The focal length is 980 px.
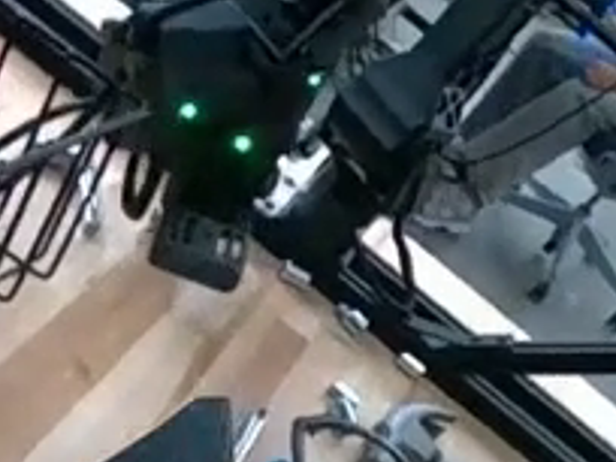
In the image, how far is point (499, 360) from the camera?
2.390ft

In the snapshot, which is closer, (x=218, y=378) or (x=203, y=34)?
(x=203, y=34)

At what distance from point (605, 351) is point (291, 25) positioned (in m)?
0.347

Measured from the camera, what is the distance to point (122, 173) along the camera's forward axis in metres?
0.712

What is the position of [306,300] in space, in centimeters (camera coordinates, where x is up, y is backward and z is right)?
(-5.2, -73.0, 0.0)

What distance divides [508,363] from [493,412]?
4.5cm

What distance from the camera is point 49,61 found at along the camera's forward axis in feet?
2.452

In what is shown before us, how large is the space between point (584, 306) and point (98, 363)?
281.0 centimetres

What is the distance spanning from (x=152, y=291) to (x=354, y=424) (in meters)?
0.155

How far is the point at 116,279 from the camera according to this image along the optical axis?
622 millimetres

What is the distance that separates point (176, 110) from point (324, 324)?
27.3 cm

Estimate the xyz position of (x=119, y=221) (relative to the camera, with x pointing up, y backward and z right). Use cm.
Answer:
(0.5, -66.7, -12.5)

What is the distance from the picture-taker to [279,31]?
19.58 inches

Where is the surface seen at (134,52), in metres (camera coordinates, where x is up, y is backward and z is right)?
(0.086, -0.487, -0.084)

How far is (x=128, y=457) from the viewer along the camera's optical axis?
88 mm

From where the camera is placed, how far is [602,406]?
2.873ft

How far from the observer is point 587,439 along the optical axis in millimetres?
779

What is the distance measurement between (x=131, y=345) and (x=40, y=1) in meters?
0.328

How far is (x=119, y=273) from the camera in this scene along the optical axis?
2.064 feet
